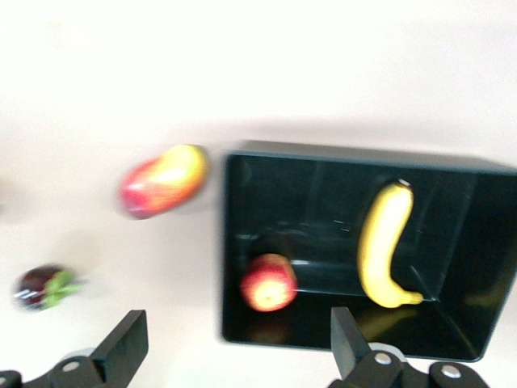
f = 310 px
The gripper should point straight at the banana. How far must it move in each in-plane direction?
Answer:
The move is 6.6 inches right and 1.3 inches up.
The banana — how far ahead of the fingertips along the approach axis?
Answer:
Approx. 8.5 inches.
